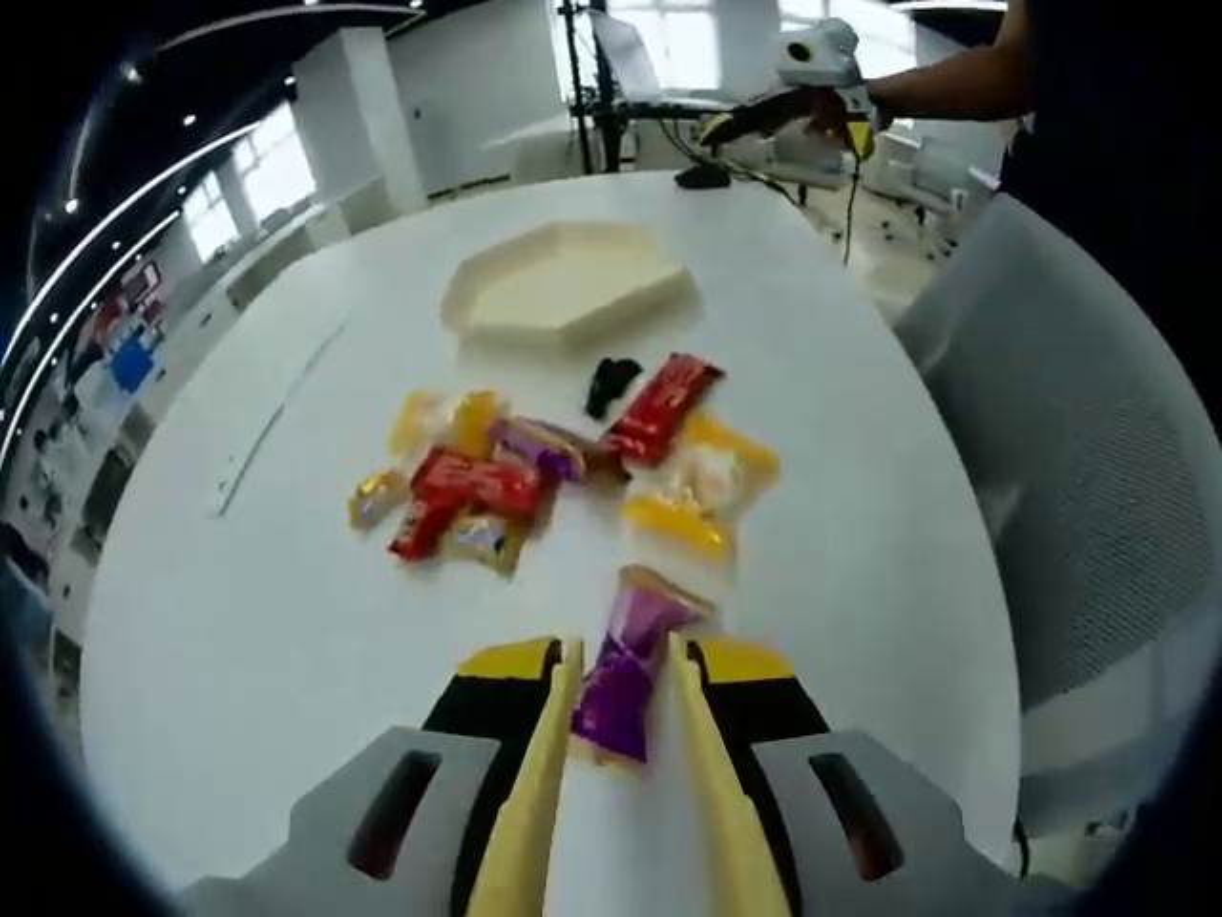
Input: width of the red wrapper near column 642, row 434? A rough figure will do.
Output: 0.03m
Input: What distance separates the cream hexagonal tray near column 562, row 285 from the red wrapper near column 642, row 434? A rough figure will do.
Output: 0.20m
